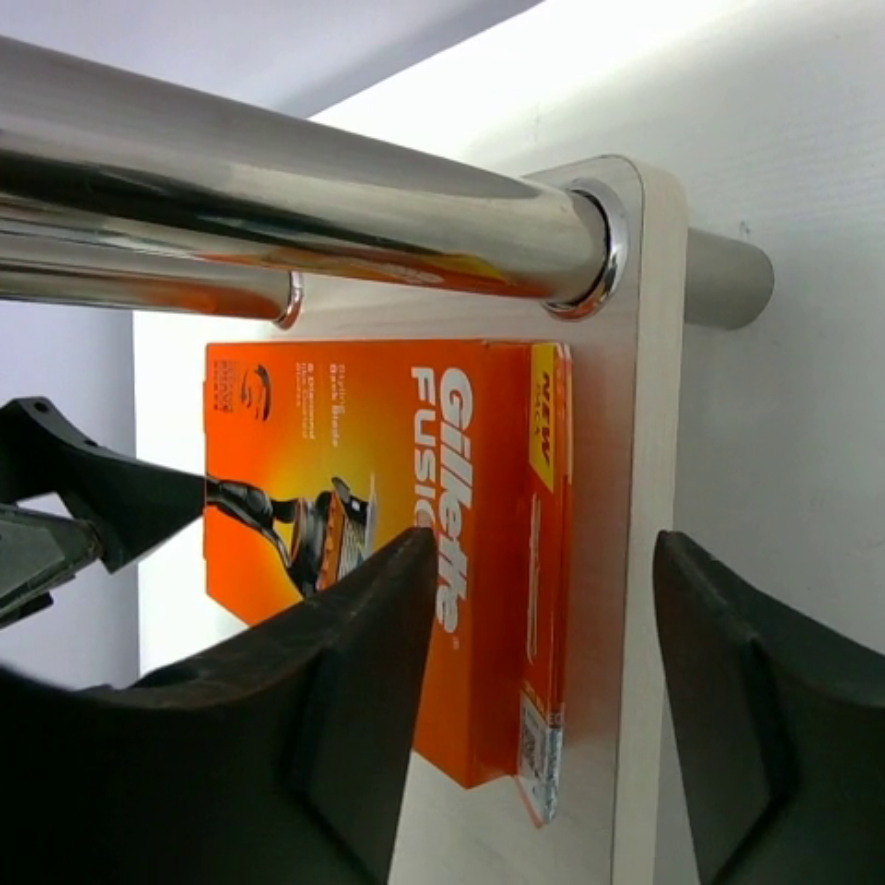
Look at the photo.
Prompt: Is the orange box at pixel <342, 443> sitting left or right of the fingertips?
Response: left

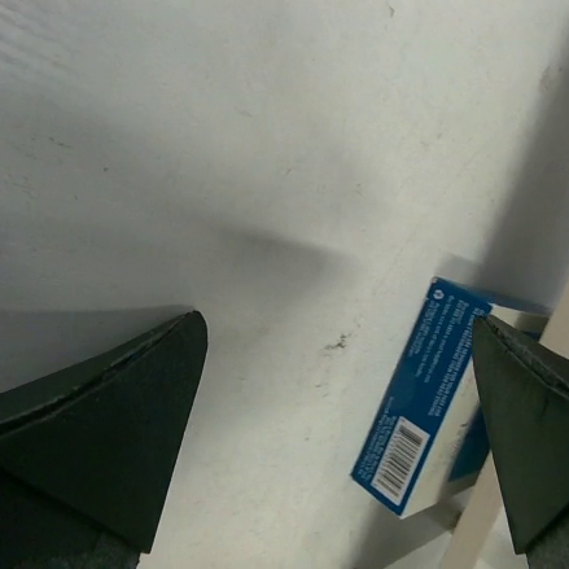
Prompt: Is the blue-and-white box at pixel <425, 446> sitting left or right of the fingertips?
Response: right

